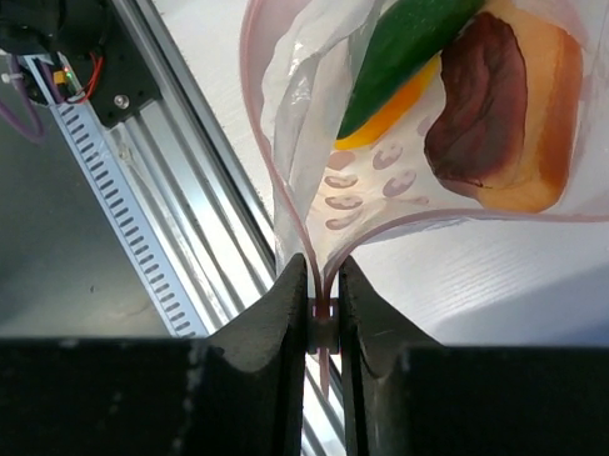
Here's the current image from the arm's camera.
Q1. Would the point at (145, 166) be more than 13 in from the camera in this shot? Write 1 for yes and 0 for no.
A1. 1

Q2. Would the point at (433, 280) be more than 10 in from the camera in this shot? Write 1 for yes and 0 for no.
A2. 1

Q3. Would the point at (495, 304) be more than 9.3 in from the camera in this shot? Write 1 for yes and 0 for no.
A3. 1

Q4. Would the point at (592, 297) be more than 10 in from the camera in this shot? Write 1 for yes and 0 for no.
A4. 1

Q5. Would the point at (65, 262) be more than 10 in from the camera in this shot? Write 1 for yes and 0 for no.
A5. 1

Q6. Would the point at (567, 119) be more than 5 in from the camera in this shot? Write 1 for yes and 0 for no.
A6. 1

